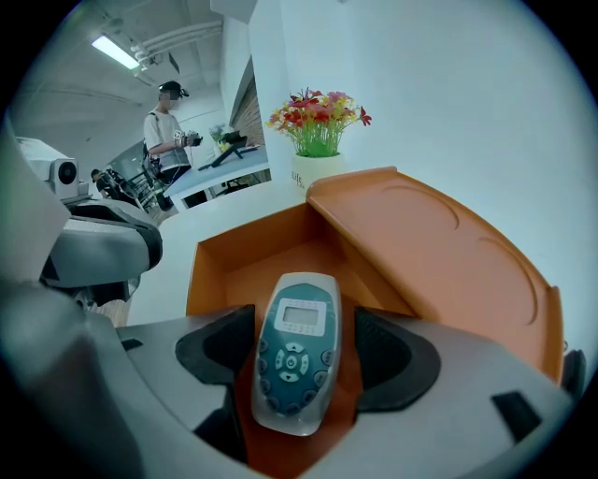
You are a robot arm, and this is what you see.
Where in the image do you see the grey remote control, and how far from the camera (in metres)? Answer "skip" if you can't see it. [296, 351], 0.066 m
